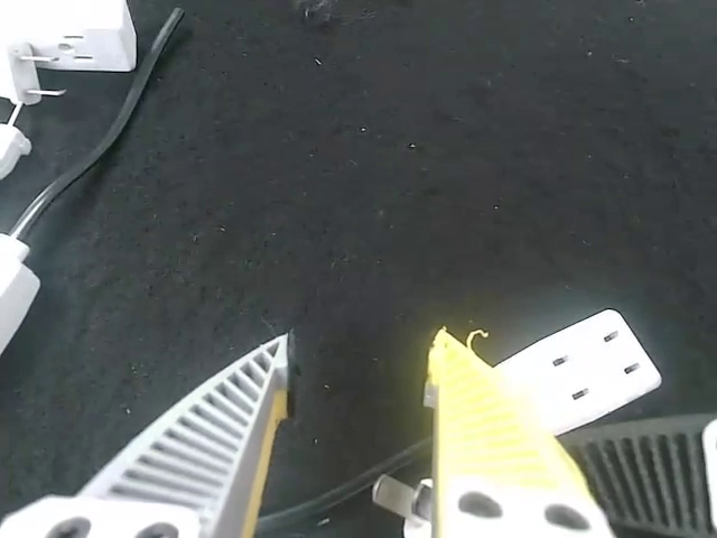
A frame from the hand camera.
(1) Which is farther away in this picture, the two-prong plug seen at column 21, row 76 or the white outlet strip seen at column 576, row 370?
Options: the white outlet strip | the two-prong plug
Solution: the two-prong plug
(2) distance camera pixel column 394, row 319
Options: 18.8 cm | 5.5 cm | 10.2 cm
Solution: 18.8 cm
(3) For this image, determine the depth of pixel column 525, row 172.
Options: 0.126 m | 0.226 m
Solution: 0.226 m
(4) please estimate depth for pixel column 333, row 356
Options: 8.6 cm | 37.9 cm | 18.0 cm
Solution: 18.0 cm
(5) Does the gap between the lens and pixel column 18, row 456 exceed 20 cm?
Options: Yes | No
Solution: No
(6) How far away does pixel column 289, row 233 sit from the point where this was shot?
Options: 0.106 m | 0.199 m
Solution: 0.199 m
